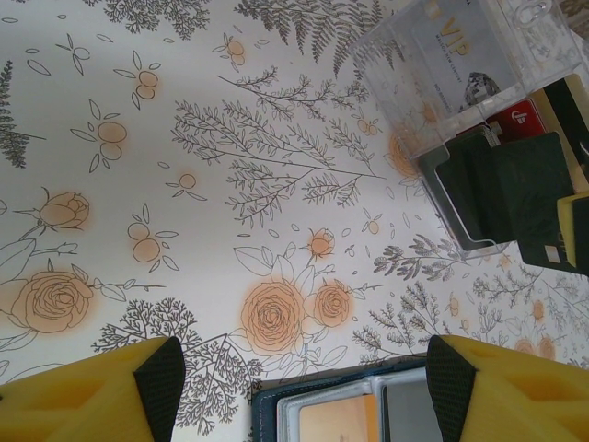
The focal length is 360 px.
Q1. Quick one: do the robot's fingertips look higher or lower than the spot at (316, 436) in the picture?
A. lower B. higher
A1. B. higher

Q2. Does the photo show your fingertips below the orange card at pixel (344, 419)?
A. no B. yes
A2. A. no

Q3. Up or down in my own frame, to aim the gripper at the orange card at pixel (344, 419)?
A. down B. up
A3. A. down

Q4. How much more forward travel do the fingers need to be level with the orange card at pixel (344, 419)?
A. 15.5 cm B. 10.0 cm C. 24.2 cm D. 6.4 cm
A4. D. 6.4 cm

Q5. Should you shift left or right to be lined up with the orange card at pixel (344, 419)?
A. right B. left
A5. A. right

